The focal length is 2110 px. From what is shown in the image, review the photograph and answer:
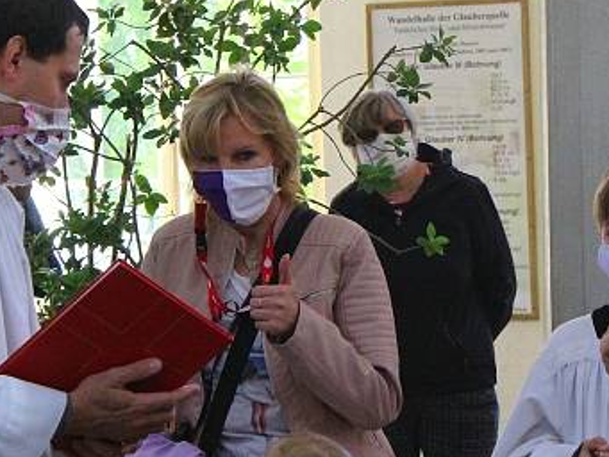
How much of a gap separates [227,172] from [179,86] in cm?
112

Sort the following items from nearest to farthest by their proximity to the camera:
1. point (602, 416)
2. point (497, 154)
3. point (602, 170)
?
point (602, 416) < point (602, 170) < point (497, 154)

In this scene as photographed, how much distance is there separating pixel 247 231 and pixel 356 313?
280 millimetres

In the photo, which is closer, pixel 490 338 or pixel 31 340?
pixel 31 340

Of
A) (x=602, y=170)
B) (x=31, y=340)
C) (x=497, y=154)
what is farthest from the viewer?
(x=497, y=154)

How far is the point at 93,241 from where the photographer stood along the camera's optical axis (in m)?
5.24

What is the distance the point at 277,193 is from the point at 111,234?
1.11 metres

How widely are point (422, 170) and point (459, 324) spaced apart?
492 mm

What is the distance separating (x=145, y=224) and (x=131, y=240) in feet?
23.7

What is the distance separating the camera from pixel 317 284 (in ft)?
14.0

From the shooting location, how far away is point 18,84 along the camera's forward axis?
10.7 ft

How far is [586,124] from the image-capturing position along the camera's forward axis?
19.1 feet

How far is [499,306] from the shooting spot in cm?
670

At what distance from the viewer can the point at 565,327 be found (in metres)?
3.83

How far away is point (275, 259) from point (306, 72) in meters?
7.31

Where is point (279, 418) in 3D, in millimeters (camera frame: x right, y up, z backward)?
(-50, -377, -4168)

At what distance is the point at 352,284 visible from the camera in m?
4.31

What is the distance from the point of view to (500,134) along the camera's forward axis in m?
10.4

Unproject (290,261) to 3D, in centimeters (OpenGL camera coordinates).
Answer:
(-3, -7, -423)

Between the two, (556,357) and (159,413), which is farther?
(556,357)

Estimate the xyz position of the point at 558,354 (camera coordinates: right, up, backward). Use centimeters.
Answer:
(45, -23, -377)

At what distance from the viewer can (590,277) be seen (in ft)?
19.2

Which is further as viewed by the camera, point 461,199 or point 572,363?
point 461,199
